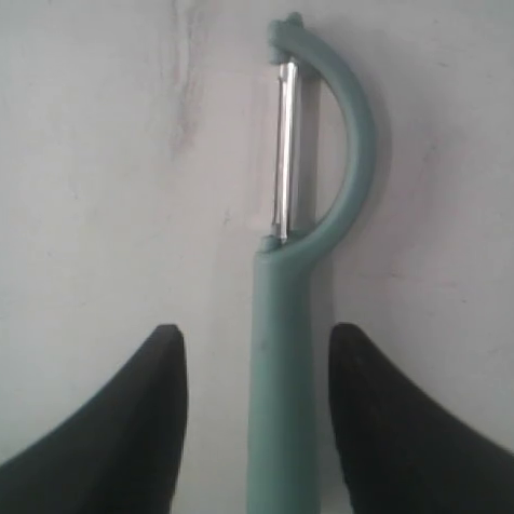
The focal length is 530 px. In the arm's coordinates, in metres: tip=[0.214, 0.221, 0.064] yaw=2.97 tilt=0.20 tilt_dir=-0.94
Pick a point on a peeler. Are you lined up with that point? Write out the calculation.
Peeler: at (281, 461)
Spot straight below the gripper: (273, 315)
Error right in the image ~ 0.005 m
Error up in the image ~ -0.044 m
Image right, in the arm's axes = (cos(yaw), sin(yaw)) = (cos(2.97), sin(2.97)) = (-0.985, 0.171)
Image up, in the arm's axes = (-sin(yaw), cos(yaw)) = (-0.171, -0.985)
Move = error right * image right + error up * image up = 0.005 * (-0.985, 0.171) + (-0.044) * (-0.171, -0.985) = (0.003, 0.044) m
New position = tip + move = (0.214, 0.221) + (0.003, 0.044) = (0.217, 0.265) m
Length of the move = sqrt(0.003**2 + 0.044**2) = 0.044 m
Lined up (within 0.02 m)? 0.044 >= 0.02, so no
